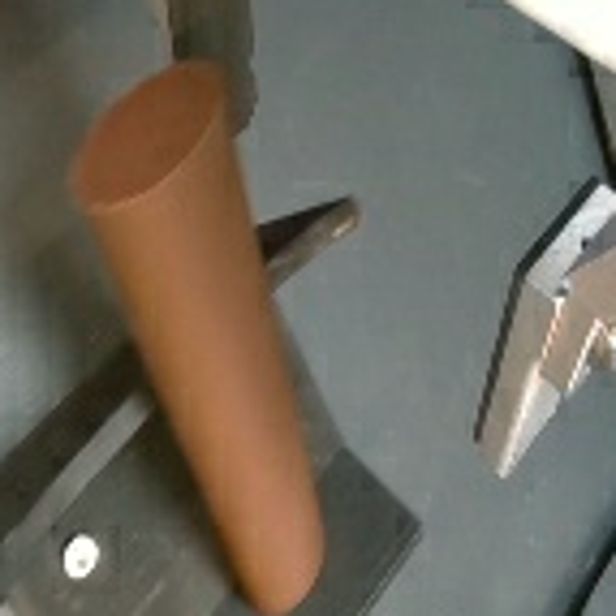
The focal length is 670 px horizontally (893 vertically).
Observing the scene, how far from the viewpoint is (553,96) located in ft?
1.144

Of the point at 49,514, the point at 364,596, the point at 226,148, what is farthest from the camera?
the point at 364,596

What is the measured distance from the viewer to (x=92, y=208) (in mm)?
123

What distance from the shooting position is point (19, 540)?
0.484 ft

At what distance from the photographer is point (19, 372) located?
8.34 inches

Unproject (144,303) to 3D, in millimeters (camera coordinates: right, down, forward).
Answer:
(-33, 0, 136)

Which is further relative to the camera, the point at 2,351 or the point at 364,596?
the point at 364,596

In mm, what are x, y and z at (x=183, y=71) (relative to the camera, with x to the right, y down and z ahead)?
(-25, -35, 138)

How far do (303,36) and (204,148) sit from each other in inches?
6.15

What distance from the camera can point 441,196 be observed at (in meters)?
0.307

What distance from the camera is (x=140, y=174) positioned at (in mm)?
124

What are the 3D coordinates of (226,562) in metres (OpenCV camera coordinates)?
(-0.030, 0.069, 0.239)

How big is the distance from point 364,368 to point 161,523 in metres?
0.099

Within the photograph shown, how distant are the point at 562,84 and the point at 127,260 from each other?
289mm

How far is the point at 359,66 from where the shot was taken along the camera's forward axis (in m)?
0.285

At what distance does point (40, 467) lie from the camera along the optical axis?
0.178m

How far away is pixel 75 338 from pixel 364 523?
0.115 m

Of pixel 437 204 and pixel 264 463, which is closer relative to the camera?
pixel 264 463

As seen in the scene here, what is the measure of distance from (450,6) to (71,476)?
0.772ft

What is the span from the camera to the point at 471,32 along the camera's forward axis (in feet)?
1.045

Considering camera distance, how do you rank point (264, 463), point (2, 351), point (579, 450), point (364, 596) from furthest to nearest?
1. point (579, 450)
2. point (364, 596)
3. point (2, 351)
4. point (264, 463)

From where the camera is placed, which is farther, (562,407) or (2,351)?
(562,407)
